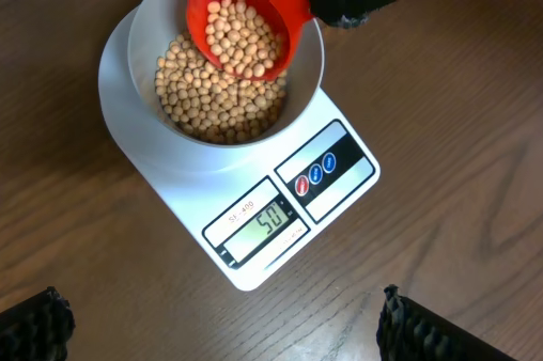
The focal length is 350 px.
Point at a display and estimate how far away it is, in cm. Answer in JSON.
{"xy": [272, 218], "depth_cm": 26.7}
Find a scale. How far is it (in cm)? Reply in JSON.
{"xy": [254, 197], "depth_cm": 26.5}
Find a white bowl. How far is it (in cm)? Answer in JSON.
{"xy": [157, 26], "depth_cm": 22.8}
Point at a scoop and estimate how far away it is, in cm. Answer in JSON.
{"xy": [288, 19], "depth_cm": 17.3}
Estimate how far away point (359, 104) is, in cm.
30.1
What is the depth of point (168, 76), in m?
0.24
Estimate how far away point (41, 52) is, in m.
0.28
